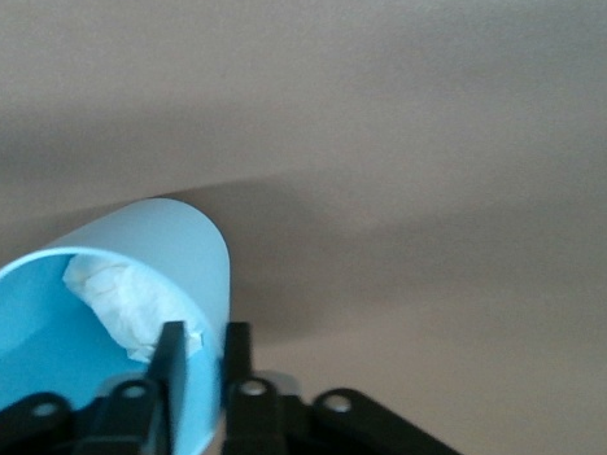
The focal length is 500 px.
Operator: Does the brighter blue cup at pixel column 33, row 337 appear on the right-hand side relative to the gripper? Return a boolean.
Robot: False
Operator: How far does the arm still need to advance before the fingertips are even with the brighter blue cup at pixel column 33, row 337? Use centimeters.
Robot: Roughly 0.7 cm.
